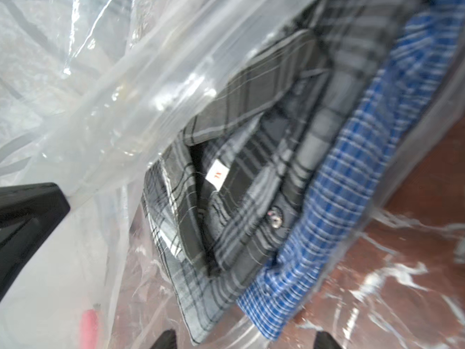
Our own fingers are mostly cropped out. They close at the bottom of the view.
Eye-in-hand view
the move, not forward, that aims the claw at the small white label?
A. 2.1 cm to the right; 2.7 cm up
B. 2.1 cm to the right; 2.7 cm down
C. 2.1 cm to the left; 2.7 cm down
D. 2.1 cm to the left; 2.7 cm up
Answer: D
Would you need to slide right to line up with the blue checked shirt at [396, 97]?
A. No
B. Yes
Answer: B
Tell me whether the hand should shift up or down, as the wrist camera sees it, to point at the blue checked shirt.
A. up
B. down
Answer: A
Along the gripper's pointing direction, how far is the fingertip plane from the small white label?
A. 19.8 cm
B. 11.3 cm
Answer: B
